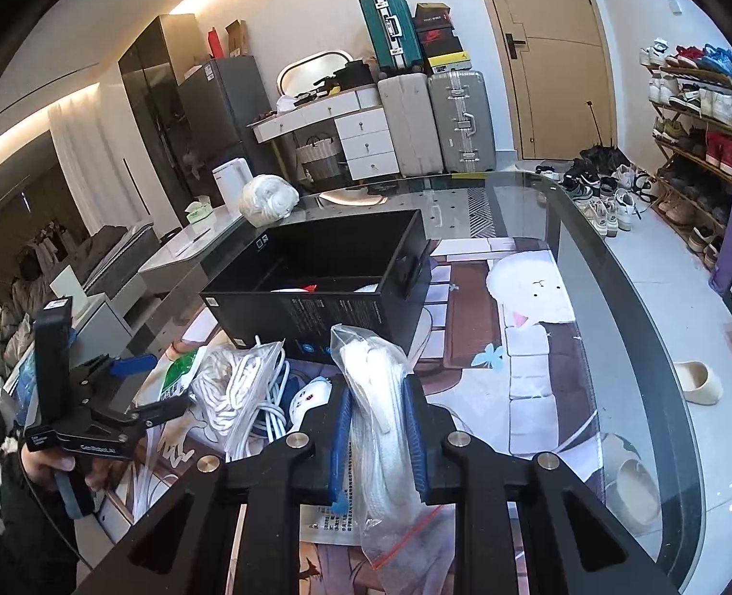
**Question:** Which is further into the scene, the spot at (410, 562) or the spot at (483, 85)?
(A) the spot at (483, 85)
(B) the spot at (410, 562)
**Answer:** (A) the spot at (483, 85)

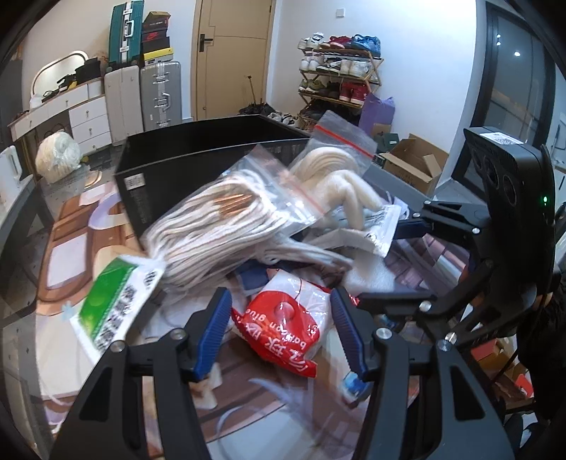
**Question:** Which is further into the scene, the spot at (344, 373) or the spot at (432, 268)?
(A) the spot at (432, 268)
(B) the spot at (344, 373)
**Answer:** (A) the spot at (432, 268)

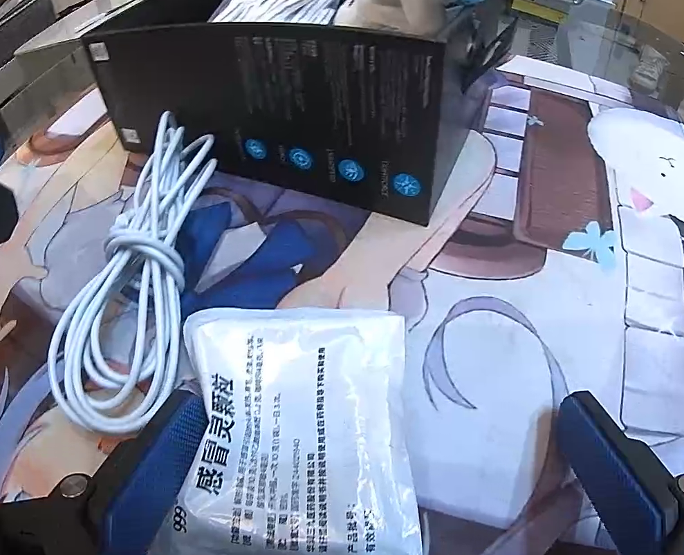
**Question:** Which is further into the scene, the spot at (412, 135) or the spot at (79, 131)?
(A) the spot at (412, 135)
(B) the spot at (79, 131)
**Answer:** (B) the spot at (79, 131)

